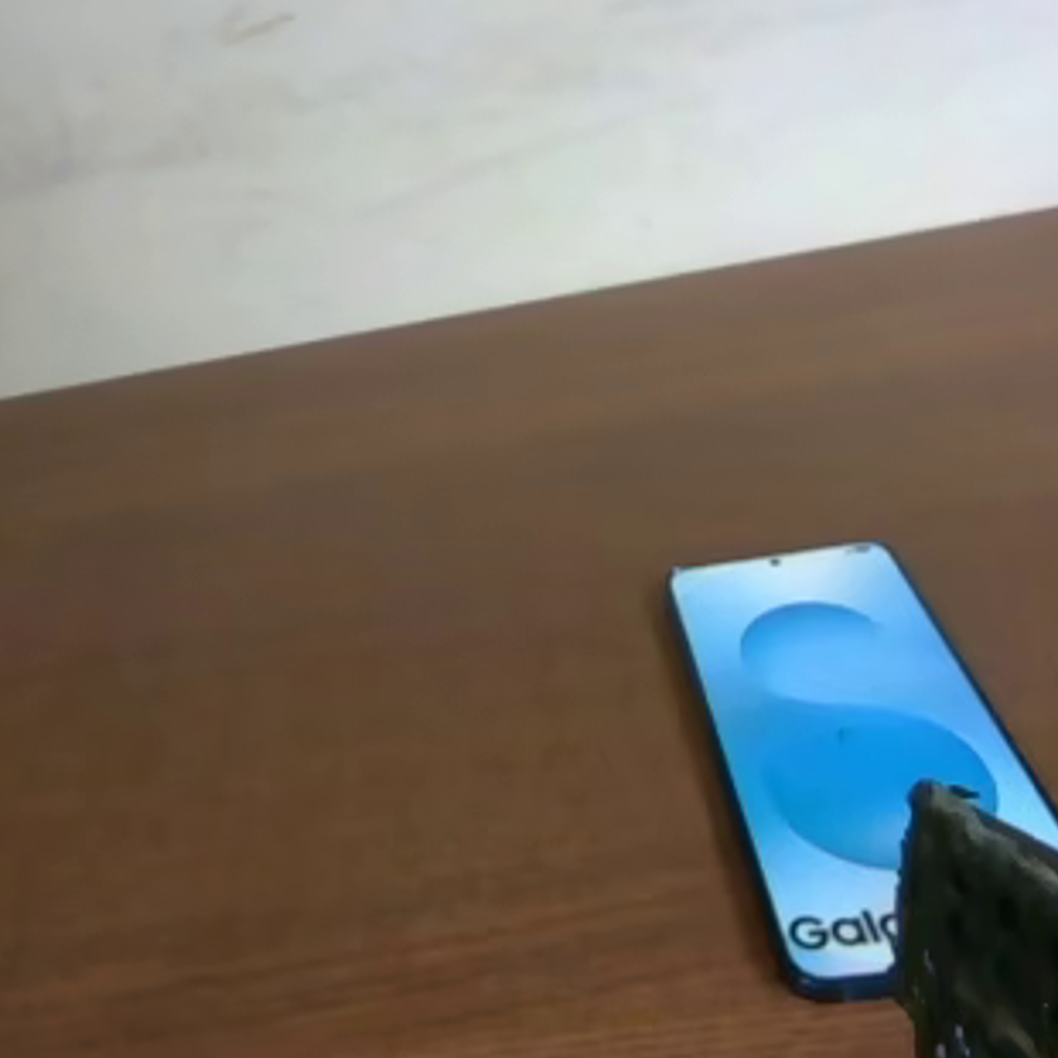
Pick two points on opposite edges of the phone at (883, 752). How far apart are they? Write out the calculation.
Physical span: about 7.7 cm
Edge pixels: (731, 798), (996, 719)
Span in the image = sqrt((996 - 731)^2 + (798 - 719)^2) = 277 px
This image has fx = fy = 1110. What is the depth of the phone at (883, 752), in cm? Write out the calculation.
Depth = focal length * physical span / span in the image = 1110 * 7.7 / 277 = 30.9 cm
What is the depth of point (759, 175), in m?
0.593
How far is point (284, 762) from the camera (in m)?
0.351
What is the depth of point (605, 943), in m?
0.275
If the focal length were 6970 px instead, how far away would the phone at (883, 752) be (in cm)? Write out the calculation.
Depth = focal length * physical span / span in the image = 6970 * 7.7 / 277 = 193.8 cm
